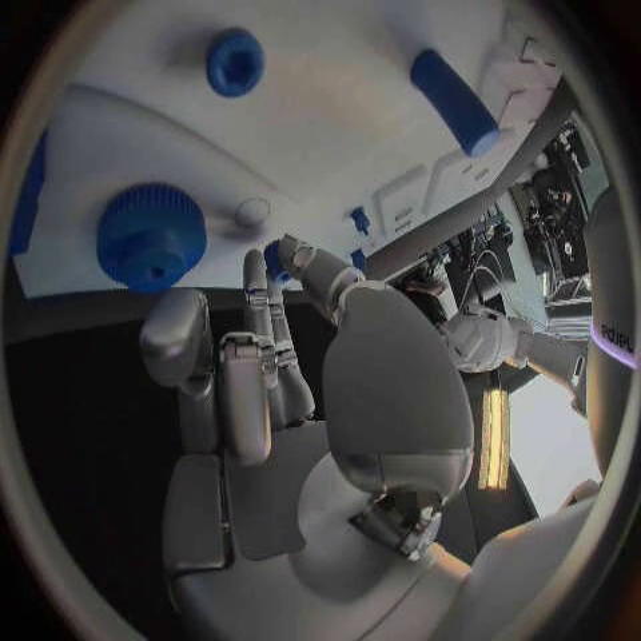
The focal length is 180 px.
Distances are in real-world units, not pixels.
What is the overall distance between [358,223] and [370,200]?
0.021 m

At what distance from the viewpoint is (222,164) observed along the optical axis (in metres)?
0.062

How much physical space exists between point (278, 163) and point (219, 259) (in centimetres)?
8.2

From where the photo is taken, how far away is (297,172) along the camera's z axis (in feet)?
0.283

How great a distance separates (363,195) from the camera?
0.138 meters

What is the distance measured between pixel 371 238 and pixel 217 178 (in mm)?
215

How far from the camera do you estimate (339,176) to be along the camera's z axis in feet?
0.345

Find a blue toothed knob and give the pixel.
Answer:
(151, 237)

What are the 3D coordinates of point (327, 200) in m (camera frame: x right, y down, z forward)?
(0.009, -0.071, 0.124)

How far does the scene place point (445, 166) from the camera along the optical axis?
0.390ft

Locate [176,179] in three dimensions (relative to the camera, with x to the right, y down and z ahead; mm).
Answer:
(-59, -48, 55)

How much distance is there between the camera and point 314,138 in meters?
0.068

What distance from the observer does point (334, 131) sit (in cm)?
6.7

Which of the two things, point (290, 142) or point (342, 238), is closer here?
point (290, 142)

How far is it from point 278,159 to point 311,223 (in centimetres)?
7.6

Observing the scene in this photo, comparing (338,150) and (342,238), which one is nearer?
(338,150)

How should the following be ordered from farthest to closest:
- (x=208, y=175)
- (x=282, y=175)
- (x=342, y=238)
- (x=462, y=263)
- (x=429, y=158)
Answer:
1. (x=462, y=263)
2. (x=342, y=238)
3. (x=429, y=158)
4. (x=282, y=175)
5. (x=208, y=175)

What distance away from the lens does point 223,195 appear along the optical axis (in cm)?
7.9
